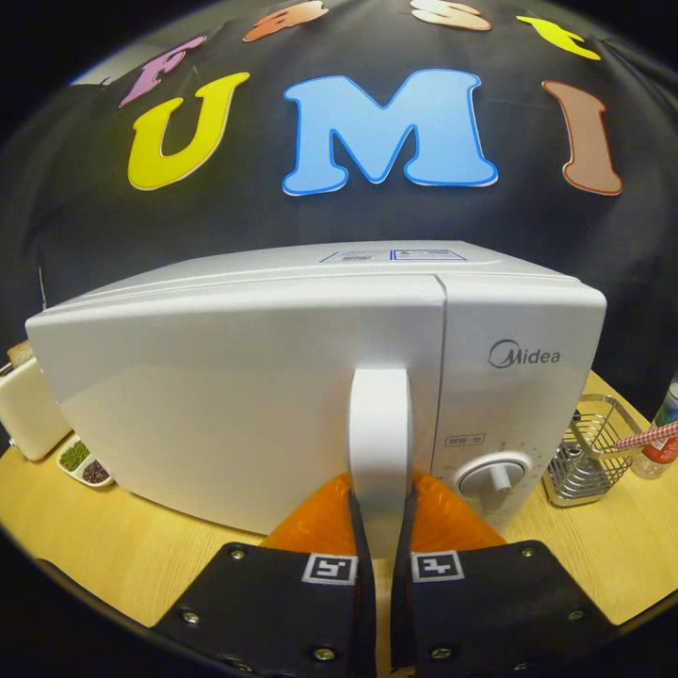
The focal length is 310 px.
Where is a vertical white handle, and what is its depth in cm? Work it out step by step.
Position in the image: (380, 424)
Opposite edges: (348, 463), (411, 463)
Apparent span = 411 - 348 = 63 px
True span: about 2.2 cm
Depth = focal length * true span / apparent span = 310 * 2.2 / 63 = 10.8 cm
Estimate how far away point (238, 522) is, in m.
0.184
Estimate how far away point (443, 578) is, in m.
0.060
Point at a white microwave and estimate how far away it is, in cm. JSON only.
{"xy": [526, 320], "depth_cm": 10.5}
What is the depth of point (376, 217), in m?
0.445
